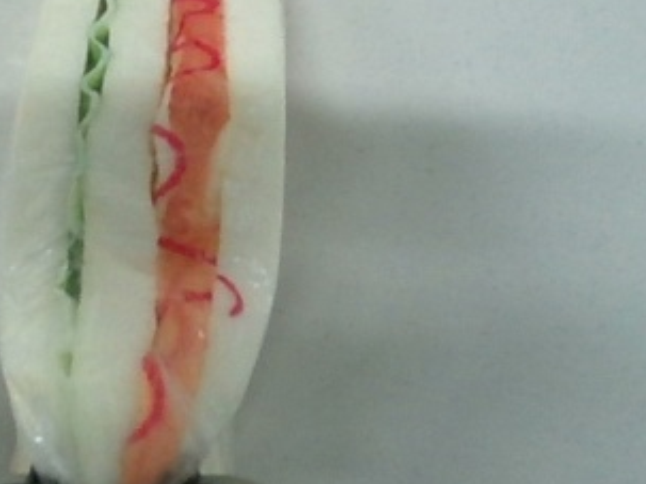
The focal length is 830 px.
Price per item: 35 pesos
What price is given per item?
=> 35 pesos
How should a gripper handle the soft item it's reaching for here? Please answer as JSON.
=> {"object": "wrapped sandwich", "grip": "gentle", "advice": "Close slowly and use light pressure so the bread and filling are not squashed."}
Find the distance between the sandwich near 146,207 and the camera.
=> about 13.7cm
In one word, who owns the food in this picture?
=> Unknown
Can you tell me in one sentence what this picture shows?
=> A white-bread sandwich in clear plastic wrap, with green and orange-red fillings, lies on a plain grey surface with dark gripper tips at the bottom edge.
